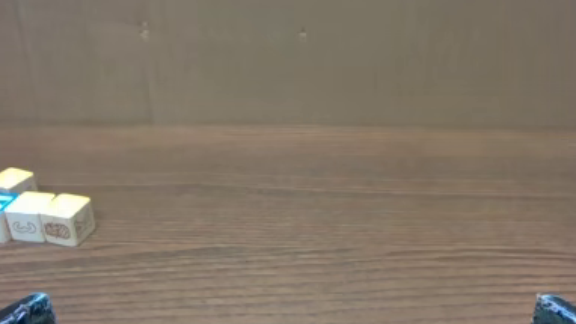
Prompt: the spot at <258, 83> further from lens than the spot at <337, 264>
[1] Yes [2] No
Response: [1]

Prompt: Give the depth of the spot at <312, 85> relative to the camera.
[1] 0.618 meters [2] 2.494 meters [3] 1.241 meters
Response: [1]

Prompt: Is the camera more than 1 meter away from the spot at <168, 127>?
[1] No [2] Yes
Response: [1]

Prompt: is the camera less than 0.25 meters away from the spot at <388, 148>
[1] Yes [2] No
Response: [2]

